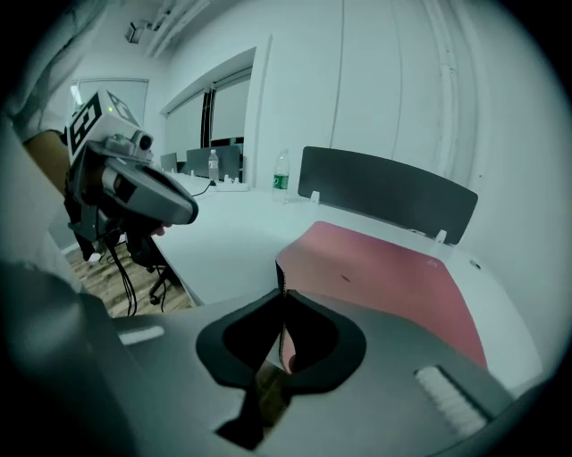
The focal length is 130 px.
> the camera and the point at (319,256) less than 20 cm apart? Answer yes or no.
No.
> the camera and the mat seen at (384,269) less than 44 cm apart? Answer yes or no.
Yes.
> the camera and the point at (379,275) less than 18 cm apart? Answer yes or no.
No.
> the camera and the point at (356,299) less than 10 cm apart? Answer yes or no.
No.
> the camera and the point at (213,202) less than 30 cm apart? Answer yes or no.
No.
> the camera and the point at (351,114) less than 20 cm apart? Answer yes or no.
No.
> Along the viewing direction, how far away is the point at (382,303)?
17.7 cm.
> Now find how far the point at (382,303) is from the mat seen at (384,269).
10.2 cm.
